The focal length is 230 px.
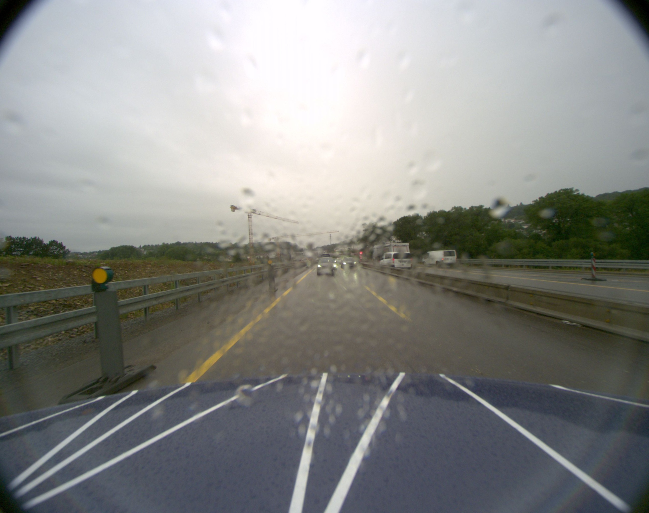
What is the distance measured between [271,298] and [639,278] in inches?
895

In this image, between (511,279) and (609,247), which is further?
(609,247)

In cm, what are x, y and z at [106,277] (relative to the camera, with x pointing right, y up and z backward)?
(-1198, -98, -1244)

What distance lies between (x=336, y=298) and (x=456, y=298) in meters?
4.57

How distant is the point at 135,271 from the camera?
14.3 metres

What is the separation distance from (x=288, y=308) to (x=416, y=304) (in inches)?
167

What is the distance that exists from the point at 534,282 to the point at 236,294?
16.0m

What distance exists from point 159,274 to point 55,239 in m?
87.1

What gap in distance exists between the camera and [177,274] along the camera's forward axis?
55.7 ft

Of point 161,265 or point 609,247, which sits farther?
point 609,247

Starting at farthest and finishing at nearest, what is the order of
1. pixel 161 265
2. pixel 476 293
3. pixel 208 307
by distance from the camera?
1. pixel 161 265
2. pixel 208 307
3. pixel 476 293

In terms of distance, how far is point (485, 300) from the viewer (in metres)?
7.33

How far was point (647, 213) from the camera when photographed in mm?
78473

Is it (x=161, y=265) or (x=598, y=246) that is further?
(x=598, y=246)

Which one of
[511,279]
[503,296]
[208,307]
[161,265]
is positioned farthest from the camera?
[161,265]

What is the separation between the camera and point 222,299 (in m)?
9.85

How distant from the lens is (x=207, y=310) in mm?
7844

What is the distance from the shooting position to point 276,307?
7.88 metres

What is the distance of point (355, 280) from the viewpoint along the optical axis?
51.3 feet

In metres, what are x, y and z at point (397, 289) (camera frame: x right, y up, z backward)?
(3.47, -1.48, -10.96)

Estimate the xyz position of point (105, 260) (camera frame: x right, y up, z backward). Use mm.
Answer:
(-13800, -77, -14281)

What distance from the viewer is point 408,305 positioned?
24.9 feet

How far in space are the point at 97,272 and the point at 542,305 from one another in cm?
1865
